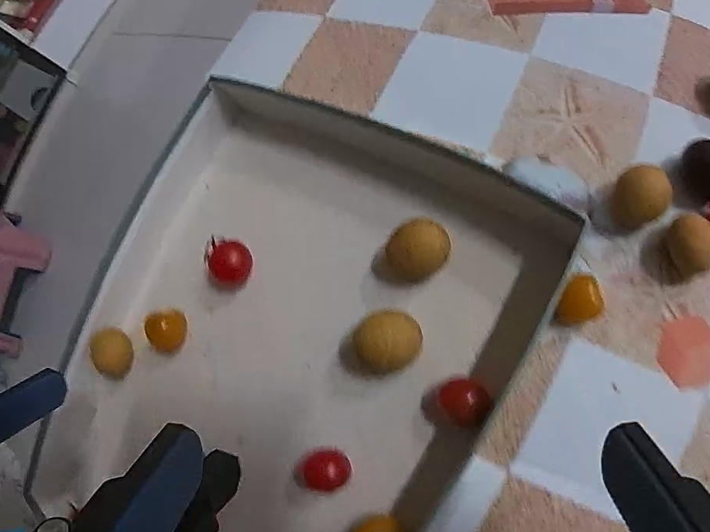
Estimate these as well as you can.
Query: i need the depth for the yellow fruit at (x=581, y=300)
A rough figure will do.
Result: About 18cm from the camera.
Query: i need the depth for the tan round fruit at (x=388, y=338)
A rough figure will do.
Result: About 18cm from the camera.
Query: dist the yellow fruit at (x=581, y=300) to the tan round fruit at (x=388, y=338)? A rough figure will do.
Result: It's about 8cm.
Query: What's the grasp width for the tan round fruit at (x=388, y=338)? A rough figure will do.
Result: I'd estimate 3cm.
